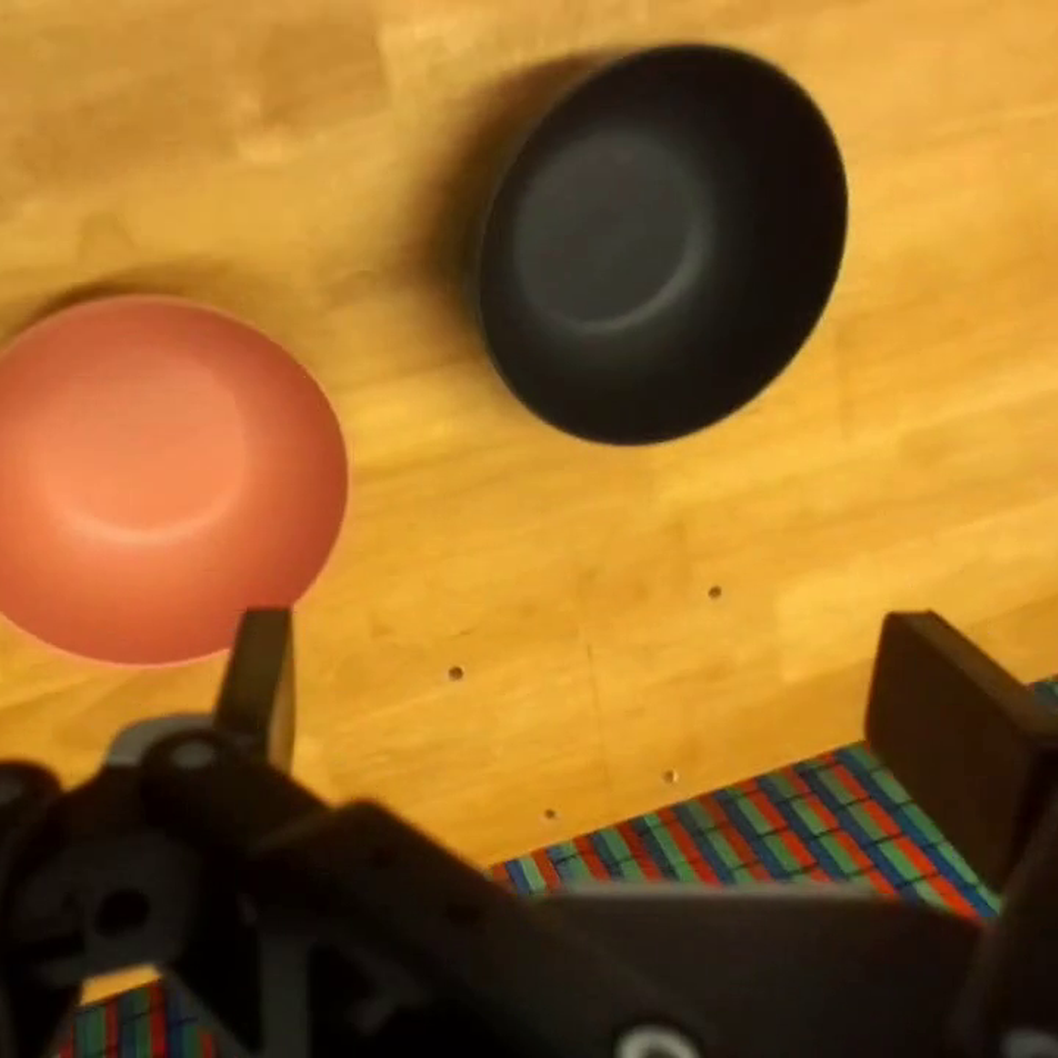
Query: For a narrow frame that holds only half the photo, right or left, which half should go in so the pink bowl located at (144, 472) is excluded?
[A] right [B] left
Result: A
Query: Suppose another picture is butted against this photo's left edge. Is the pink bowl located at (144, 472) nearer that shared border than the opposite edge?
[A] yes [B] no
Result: A
